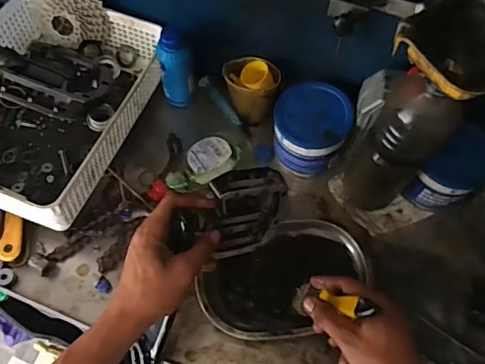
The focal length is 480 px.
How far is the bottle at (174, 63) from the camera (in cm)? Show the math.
Edges: (167, 27), (183, 107)
Physical span ≈ 12.0 cm
Span in pixels = √((183 - 167)² + (107 - 27)²) = 82 px
Distance = focal length × physical span / span in pixels = 480 × 12.0 / 82 = 70.2 cm
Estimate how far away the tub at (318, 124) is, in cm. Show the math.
Edges: (313, 81), (313, 177)
Physical span ≈ 13.7 cm
Span in pixels = 177 - 81 = 96 px
Distance = focal length × physical span / span in pixels = 480 × 13.7 / 96 = 68.5 cm
